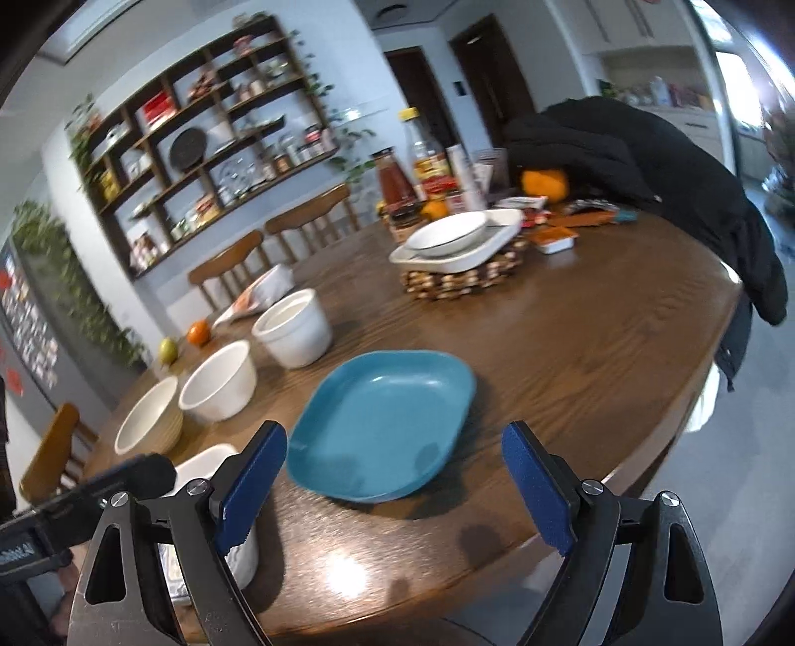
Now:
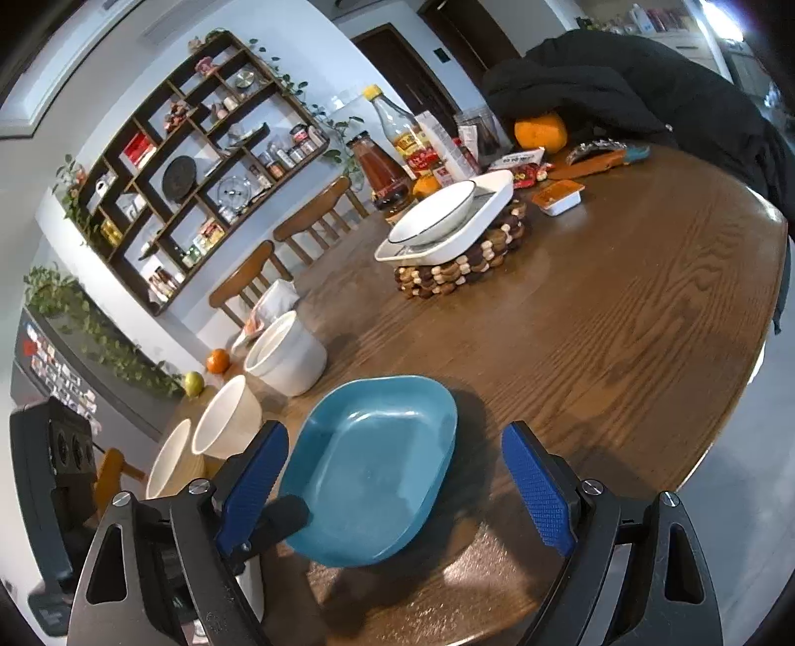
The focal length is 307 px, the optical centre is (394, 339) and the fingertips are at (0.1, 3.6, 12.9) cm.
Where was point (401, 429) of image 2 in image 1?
[417, 395]
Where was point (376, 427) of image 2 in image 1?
[392, 392]
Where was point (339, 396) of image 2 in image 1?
[357, 364]
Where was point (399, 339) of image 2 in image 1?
[406, 330]
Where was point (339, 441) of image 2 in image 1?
[352, 401]
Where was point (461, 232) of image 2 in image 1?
[475, 251]
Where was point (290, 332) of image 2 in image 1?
[307, 307]
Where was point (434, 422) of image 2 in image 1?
[446, 390]
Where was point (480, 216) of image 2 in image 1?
[492, 242]
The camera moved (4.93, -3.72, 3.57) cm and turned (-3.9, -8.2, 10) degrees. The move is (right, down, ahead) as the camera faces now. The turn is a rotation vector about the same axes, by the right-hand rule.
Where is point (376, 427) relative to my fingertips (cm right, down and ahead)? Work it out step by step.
Match in image 1: (392, 392)
Lens distortion: small
Corrected for the turn = (392, 392) rotated by (3.9, 8.2, -10) degrees = (443, 367)
Disparity in x = 443 − 376 = 67 px
Pixels from centre = 443 − 394 = 49 px
Depth = (focal length × move right − pixels from centre × move ahead) ÷ disparity = (307 × 4.93 − 49 × 3.57) ÷ 67 = (1513.51 − 174.93) ÷ 67 = 1338.58 ÷ 67 = 20.0 cm
Right of the camera ≈ -1.2 cm
Down from the camera ≈ 5.9 cm
Offset = (right, down, depth) − fingertips = (-1.2, 5.9, 20.0) − (0.1, 3.6, 12.9) = (-1.3, 2.3, 7.1) cm
If I closed now, would that point be between the fingertips? no
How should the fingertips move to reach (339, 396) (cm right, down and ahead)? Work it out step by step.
Match in image 1: (357, 364)
Lens distortion: small
Corrected for the turn = (357, 364) rotated by (3.9, 8.2, -10) degrees = (404, 345)
Disparity in x = 404 − 339 = 65 px
Pixels from centre = 404 − 394 = 10 px
Depth = (focal length × move right − pixels from centre × move ahead) ÷ disparity = (307 × 4.93 − 10 × 3.57) ÷ 65 = (1513.51 − 35.7) ÷ 65 = 1477.81 ÷ 65 = 22.7 cm
Right of the camera ≈ -4.2 cm
Down from the camera ≈ 4.2 cm
Offset = (right, down, depth) − fingertips = (-4.2, 4.2, 22.7) − (0.1, 3.6, 12.9) = (-4.3, 0.6, 9.8) cm
If I closed now, would that point be between the fingertips? no
